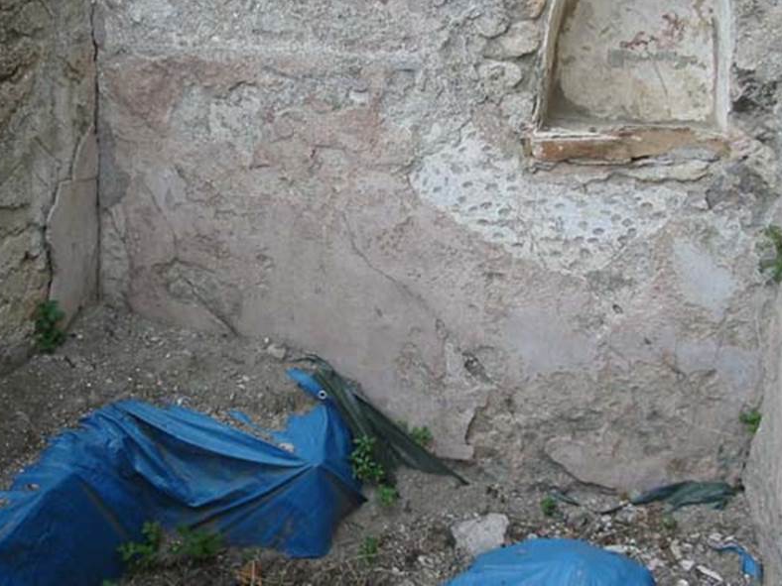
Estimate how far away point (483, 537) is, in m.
2.80
